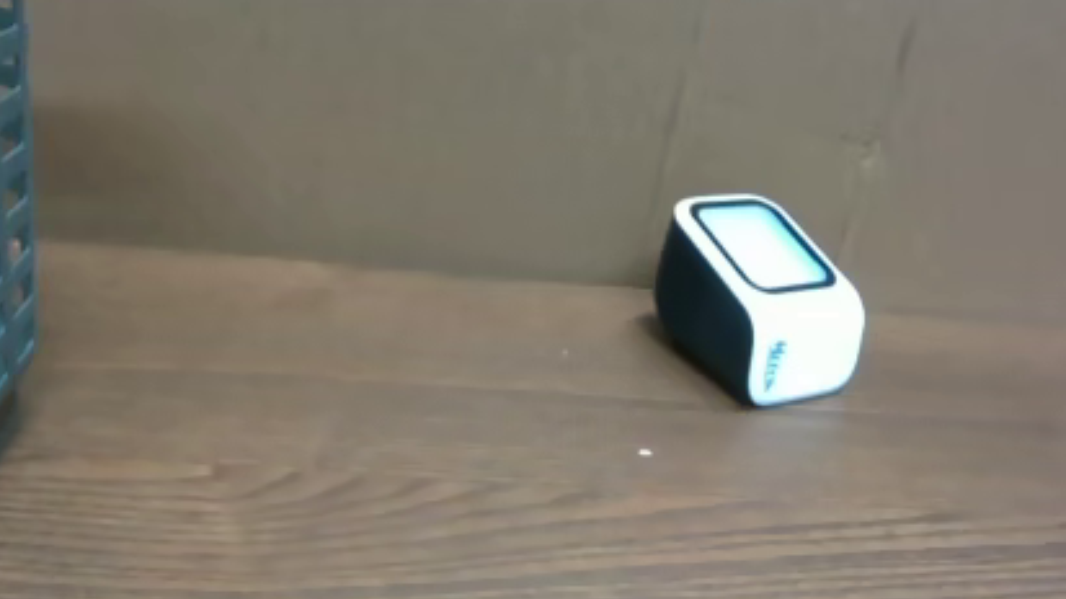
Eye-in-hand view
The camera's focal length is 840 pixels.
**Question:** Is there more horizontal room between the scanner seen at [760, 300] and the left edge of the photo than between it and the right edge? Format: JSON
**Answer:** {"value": "yes"}

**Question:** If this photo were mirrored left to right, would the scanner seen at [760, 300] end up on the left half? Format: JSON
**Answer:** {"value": "yes"}

